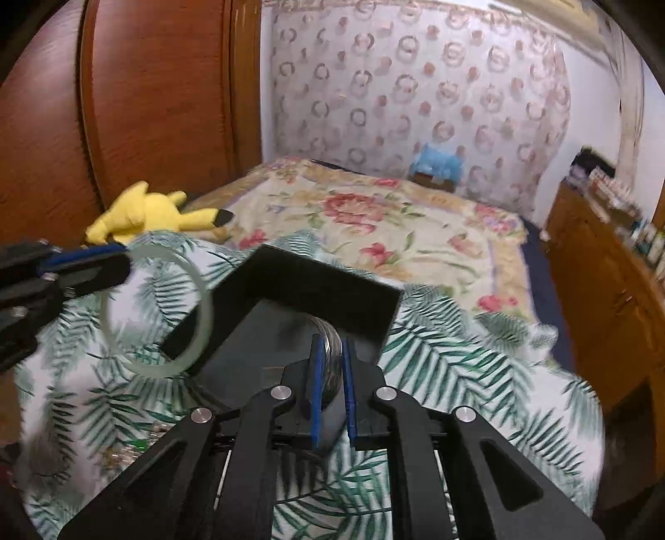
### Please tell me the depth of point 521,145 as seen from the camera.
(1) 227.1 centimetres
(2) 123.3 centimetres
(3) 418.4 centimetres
(2) 123.3 centimetres

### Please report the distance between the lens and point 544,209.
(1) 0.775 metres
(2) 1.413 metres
(2) 1.413 metres

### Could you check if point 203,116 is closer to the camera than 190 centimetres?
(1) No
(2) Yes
(2) Yes

